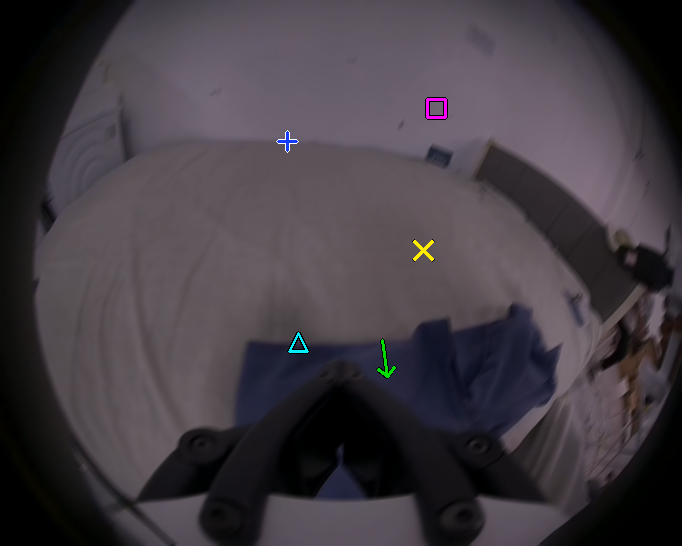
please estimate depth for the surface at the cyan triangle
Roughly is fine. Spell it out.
Twenty centimetres.

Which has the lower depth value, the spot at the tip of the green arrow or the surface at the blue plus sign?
The spot at the tip of the green arrow.

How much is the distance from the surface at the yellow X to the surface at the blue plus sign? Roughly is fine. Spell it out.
Eighty-one centimetres.

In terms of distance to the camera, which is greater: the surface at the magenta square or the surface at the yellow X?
The surface at the magenta square.

